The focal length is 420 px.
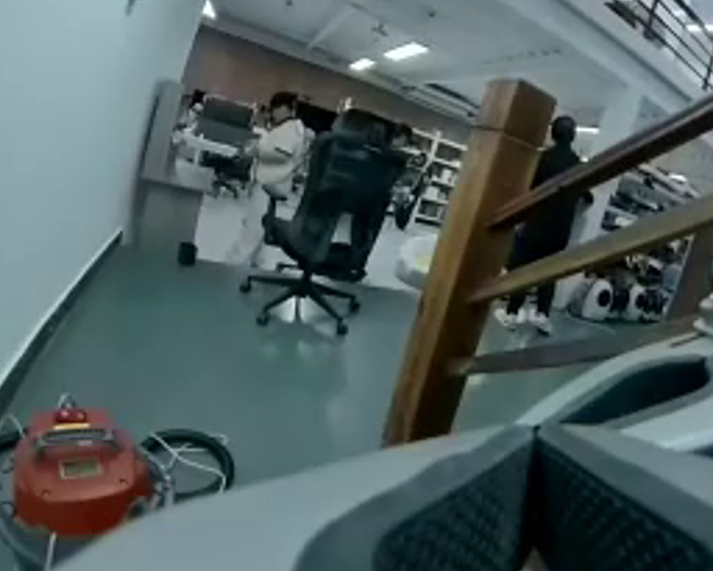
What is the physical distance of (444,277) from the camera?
44.90 inches

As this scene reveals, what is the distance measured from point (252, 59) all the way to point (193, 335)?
4.876 meters

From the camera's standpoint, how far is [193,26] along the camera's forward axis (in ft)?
9.476

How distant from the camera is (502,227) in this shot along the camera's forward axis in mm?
1033

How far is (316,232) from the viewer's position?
84.11 inches

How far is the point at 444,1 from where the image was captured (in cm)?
338.9

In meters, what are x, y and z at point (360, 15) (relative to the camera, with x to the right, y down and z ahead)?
(-0.134, -2.873, 4.142)

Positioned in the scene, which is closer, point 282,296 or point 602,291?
point 282,296

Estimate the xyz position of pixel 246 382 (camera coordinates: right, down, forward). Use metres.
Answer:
(-0.431, 0.374, 1.727)

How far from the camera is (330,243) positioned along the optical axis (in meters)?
2.133

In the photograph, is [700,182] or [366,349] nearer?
[366,349]

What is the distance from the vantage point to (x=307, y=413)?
162.4cm

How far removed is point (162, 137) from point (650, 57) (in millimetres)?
3970

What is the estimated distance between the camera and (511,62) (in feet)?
13.179

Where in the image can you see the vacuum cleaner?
(76, 466)

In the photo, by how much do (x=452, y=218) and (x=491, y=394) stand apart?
116.1 centimetres

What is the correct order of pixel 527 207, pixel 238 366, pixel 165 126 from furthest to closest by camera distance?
pixel 165 126, pixel 238 366, pixel 527 207

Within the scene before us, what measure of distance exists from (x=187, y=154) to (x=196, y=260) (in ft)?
9.512
